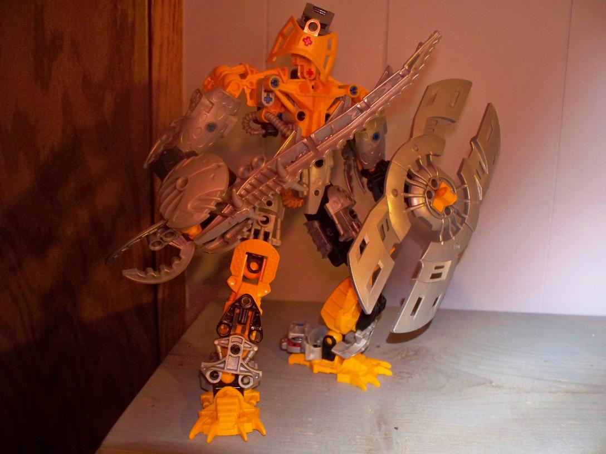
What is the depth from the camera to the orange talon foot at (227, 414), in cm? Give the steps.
Edge pixels: (189, 433), (266, 432)
True span across the view ≈ 4.0 cm
Span in pixels = √((266 - 189)² + (433 - 432)²) = 77 px
Focal length ≈ 610 px
Distance from the camera = focal length · true span / span in pixels = 610 · 4.0 / 77 = 31.7 cm
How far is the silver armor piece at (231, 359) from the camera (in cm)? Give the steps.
Edge pixels: (200, 371), (261, 371)
True span across the view ≈ 3.1 cm
Span in pixels = 261 - 200 = 61 px
Distance from the camera = focal length · true span / span in pixels = 610 · 3.1 / 61 = 31.0 cm
